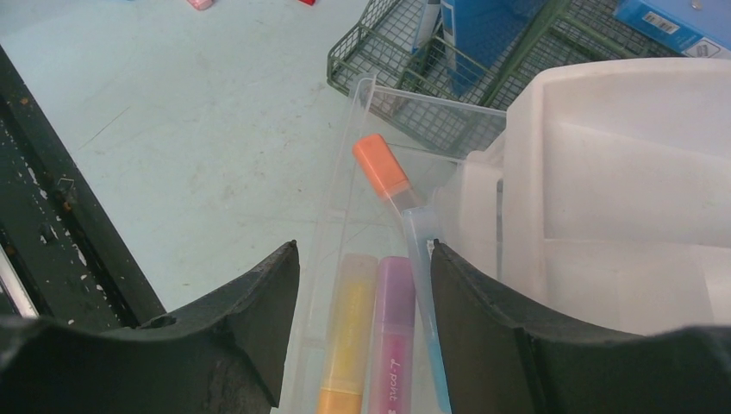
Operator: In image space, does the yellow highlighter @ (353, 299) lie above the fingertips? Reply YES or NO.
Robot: NO.
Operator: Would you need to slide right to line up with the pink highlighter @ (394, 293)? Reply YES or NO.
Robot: YES.
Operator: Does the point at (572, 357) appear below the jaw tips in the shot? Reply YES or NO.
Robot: YES.
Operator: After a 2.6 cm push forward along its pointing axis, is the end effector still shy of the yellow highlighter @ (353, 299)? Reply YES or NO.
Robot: NO.
